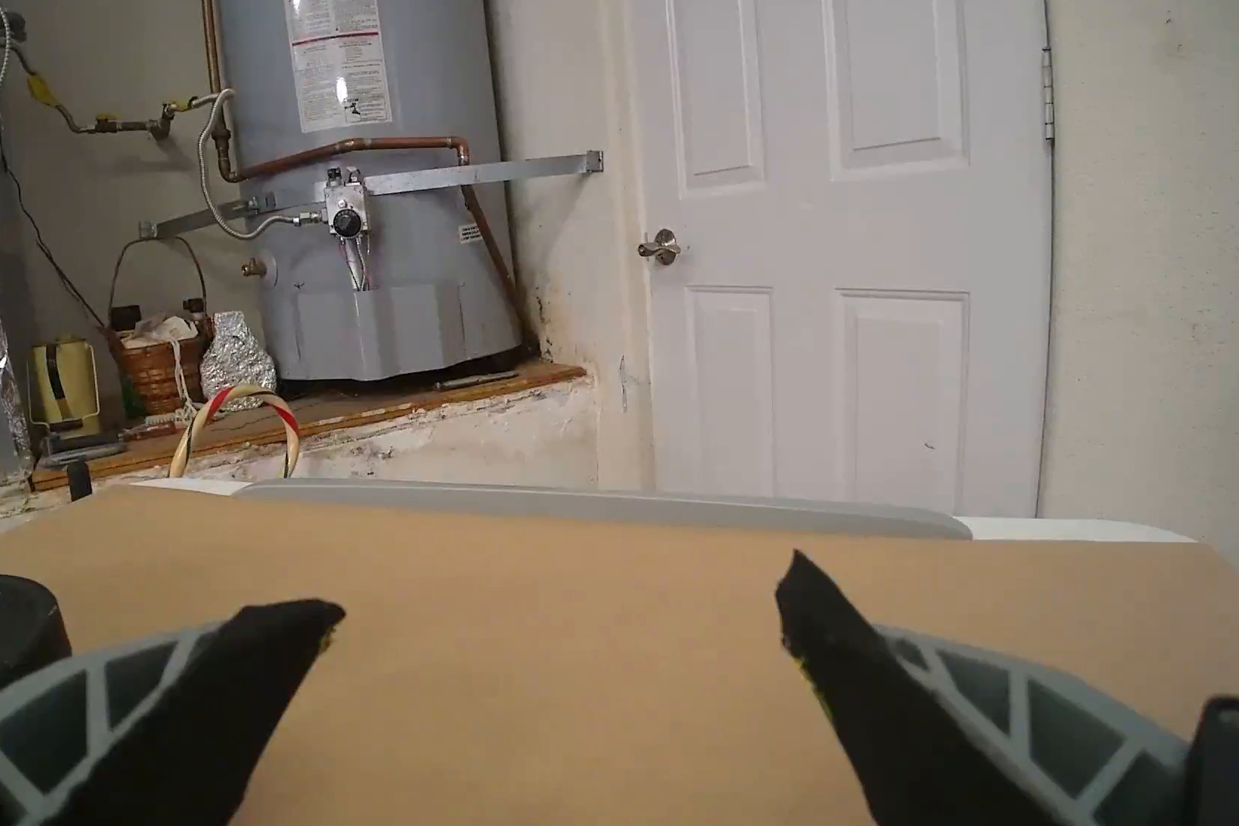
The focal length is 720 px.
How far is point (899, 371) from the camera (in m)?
1.03
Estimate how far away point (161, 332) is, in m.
1.47
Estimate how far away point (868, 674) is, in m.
0.09
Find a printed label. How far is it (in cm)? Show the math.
Pixel: (334, 27)
Edge pixels: (288, 39), (381, 27)
Size in the image = √((381 − 288)² + (39 − 27)²) = 94 px
True size ≈ 19.2 cm
Depth = focal length × true size / size in the image = 720 × 19.2 / 94 = 147.1 cm
